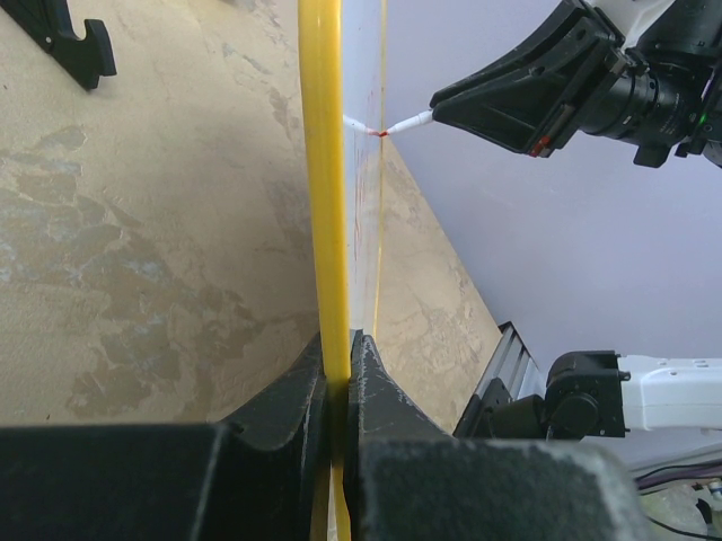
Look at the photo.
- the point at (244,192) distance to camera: 14.1 in
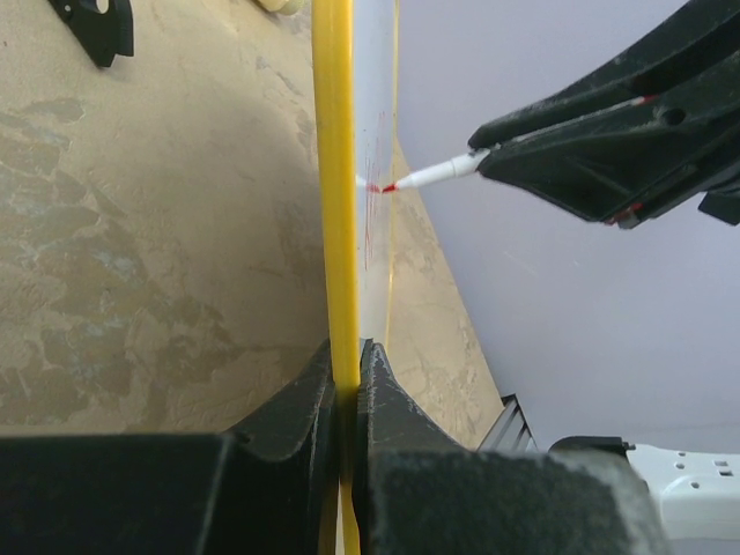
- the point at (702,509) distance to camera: 13.5 in
